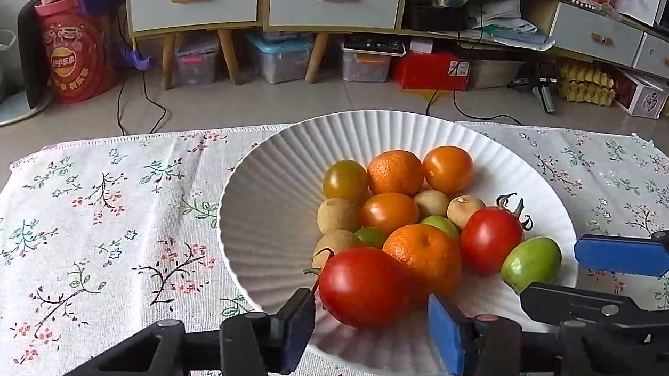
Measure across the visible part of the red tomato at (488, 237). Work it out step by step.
True size ≈ 3.8 cm
Endpoints: (468, 266), (508, 211)
Size in pixels = sqrt((508 - 468)^2 + (266 - 211)^2) = 68 px
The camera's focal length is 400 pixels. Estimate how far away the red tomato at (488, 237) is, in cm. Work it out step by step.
Distance = focal length * true size / size in pixels = 400 * 3.8 / 68 = 22.4 cm
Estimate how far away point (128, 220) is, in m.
0.24
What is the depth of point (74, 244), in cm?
21.7
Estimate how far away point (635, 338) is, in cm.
10.5
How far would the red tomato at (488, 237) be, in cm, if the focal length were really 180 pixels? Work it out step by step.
Distance = focal length * true size / size in pixels = 180 * 3.8 / 68 = 10.1 cm
